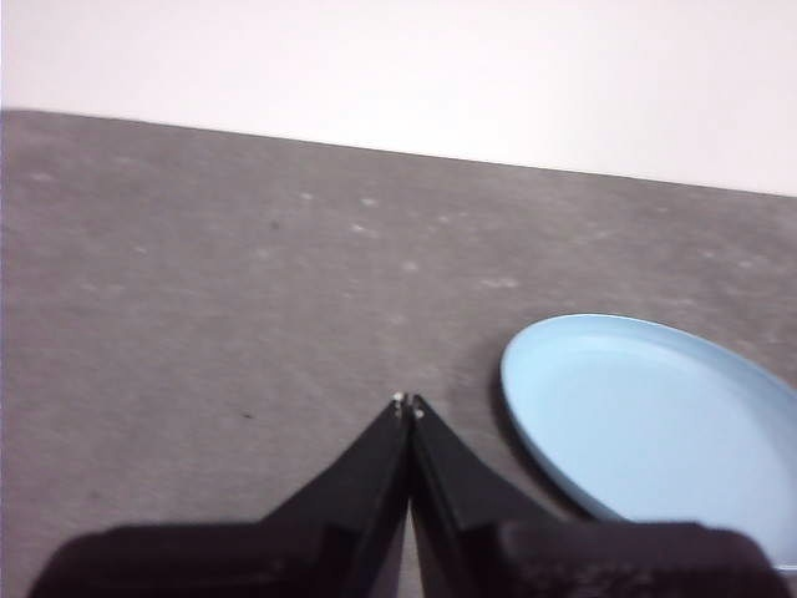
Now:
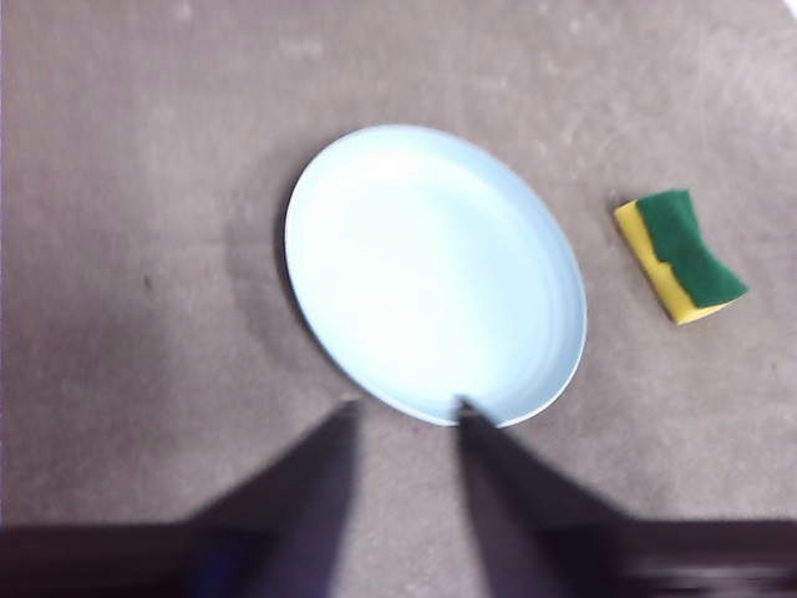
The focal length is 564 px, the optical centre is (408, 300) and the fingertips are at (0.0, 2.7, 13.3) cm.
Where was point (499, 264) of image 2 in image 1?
[734, 430]
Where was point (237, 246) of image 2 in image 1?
[459, 404]
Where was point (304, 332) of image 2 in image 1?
[530, 472]
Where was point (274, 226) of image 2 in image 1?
[489, 390]
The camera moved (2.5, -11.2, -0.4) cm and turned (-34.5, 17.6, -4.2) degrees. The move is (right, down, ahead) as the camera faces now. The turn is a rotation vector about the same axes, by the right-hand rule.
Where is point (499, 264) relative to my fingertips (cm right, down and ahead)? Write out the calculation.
In image 1: (734, 430)
Lens distortion: small
Without the rotation = (734, 430) rotated by (34.5, -17.6, 4.2) degrees = (539, 97)
Parallax in y = 97 - 264 = -167 px
Pixels from centre = 97 - 300 = -203 px
Depth = (focal length * move down - pixels from centre * move ahead) / parallax = (564 * (-11.2) - (-203) * (-0.4)) / (-167) = (-6316.8 - 81.2) / (-167) = -6398 / (-167) = 38.3 cm
Right of the camera = (x - centre x) * depth / focal length = (499 - 408) * 38.3 / 564 = 6.2 cm
Down from the camera = (y - centre y) * depth / focal length = (264 - 300) * 38.3 / 564 = -2.4 cm
Offset = (right, down, depth) - fingertips = (6.2, -2.4, 38.3) - (0.0, 2.7, 13.3) = (6.2, -5.1, 25.0) cm
Would the fingertips close on that exact spot? no
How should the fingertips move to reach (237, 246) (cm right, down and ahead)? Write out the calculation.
In image 1: (459, 404)
Lens distortion: small
Without the rotation = (459, 404) rotated by (34.5, -17.6, 4.2) degrees = (280, 41)
Parallax in y = 41 - 246 = -205 px
Pixels from centre = 41 - 300 = -259 px
Depth = (focal length * move down - pixels from centre * move ahead) / parallax = (564 * (-11.2) - (-259) * (-0.4)) / (-205) = (-6316.8 - 103.6) / (-205) = -6420.4 / (-205) = 31.3 cm
Right of the camera = (x - centre x) * depth / focal length = (237 - 408) * 31.3 / 564 = -9.5 cm
Down from the camera = (y - centre y) * depth / focal length = (246 - 300) * 31.3 / 564 = -3.0 cm
Offset = (right, down, depth) - fingertips = (-9.5, -3.0, 31.3) - (0.0, 2.7, 13.3) = (-9.5, -5.7, 18.0) cm
Would the fingertips close on that exact spot? no
